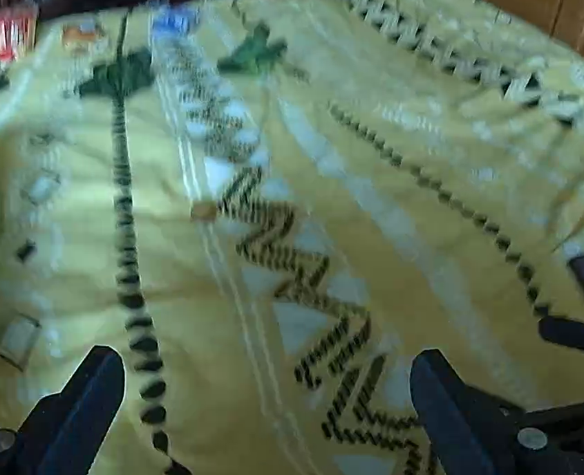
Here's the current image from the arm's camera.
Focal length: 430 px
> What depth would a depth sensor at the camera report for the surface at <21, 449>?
6.1 cm
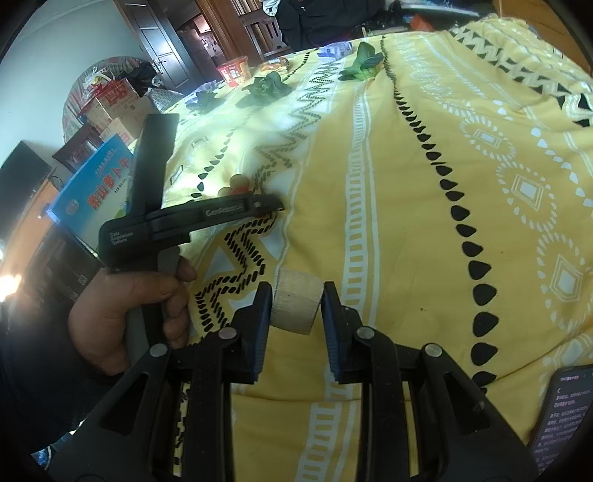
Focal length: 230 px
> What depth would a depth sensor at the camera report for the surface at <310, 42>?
94.4 cm
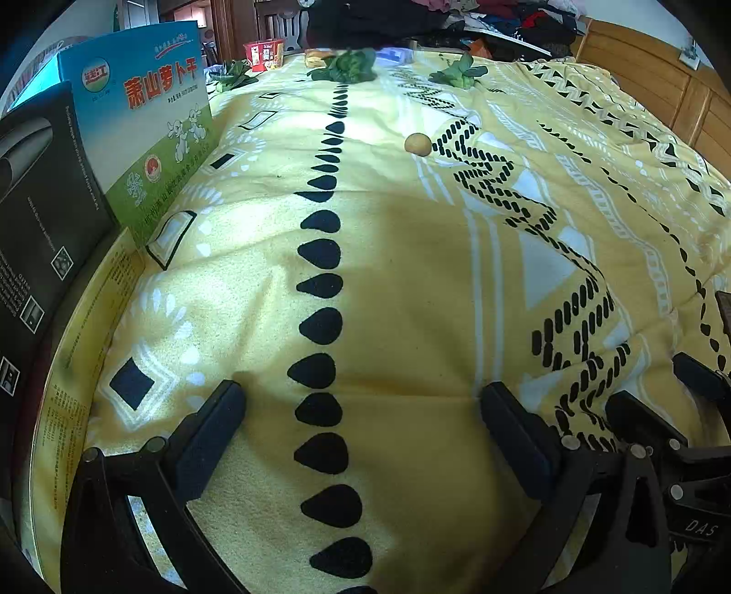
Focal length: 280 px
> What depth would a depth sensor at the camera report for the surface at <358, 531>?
6.5 cm
